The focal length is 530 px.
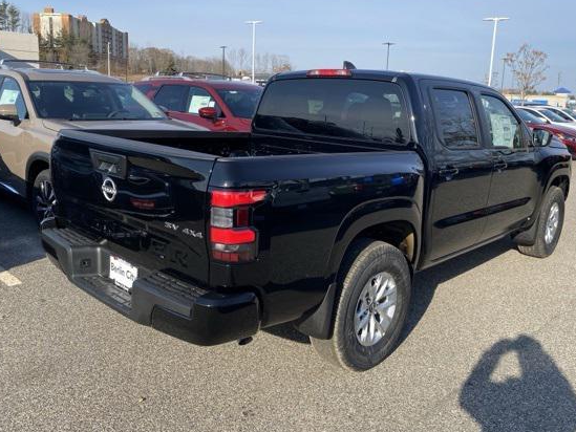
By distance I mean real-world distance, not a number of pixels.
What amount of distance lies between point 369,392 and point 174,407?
113cm

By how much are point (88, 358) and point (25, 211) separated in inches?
167

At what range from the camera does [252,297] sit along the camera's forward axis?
264cm

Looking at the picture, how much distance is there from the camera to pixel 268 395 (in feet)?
10.3

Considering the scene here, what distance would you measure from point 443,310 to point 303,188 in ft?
7.48

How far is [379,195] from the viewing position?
319 cm

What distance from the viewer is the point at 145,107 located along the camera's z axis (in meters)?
6.90

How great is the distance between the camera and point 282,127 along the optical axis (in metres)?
4.45

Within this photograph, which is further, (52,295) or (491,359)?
(52,295)

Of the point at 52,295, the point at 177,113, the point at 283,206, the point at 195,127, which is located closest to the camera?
the point at 283,206

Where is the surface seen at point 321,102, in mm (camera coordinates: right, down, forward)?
(264, -894, 4169)

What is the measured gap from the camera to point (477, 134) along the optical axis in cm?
432

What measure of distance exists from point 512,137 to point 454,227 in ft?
4.51

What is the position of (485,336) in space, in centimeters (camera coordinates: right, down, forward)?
(148, 90, 399)

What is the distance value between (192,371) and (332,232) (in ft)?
4.23

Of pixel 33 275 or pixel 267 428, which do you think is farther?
pixel 33 275

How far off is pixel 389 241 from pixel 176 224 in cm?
161

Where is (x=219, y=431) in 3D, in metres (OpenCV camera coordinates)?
(-0.35, 1.11, 2.80)

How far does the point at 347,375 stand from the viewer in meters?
3.38

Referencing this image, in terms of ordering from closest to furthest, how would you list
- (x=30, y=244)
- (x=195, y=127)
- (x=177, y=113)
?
(x=30, y=244)
(x=195, y=127)
(x=177, y=113)

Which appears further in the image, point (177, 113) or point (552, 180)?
point (177, 113)

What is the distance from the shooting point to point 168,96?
9586 millimetres

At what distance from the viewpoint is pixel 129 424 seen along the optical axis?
2822mm
